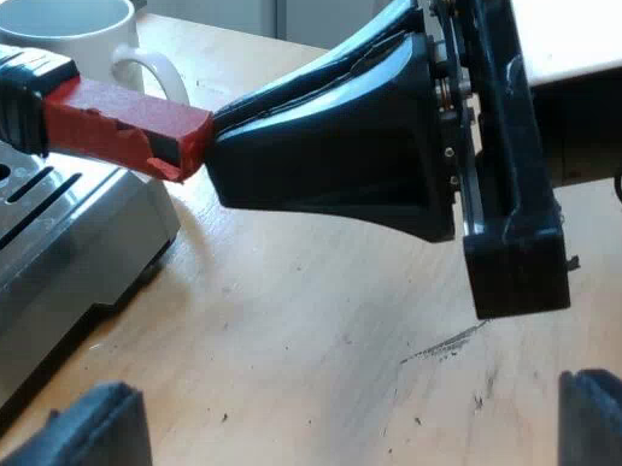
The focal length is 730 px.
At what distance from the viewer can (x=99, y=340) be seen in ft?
1.164

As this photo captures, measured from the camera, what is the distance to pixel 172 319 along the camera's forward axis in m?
0.368

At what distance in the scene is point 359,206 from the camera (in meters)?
0.206

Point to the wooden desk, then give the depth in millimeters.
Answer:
[333, 314], 375 millimeters

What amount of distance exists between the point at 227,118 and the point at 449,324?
20.1cm

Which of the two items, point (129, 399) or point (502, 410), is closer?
point (129, 399)

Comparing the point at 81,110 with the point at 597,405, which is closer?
the point at 597,405

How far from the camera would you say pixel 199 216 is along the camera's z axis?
1.447 ft

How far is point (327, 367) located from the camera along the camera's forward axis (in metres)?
0.345

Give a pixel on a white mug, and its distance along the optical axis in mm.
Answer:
(68, 27), 471 mm

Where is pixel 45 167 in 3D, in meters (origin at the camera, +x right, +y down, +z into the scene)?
(-0.131, -0.032, 0.370)

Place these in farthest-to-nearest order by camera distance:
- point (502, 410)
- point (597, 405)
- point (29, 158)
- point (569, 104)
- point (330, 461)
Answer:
point (29, 158), point (502, 410), point (330, 461), point (569, 104), point (597, 405)

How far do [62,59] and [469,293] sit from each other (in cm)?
24.5

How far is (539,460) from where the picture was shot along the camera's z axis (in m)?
0.306

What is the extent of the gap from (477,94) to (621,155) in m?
0.039

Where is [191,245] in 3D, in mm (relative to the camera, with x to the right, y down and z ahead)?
(-68, 7, 418)

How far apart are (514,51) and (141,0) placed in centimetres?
59.3

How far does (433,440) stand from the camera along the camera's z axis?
0.313m

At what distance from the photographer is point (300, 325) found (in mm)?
368
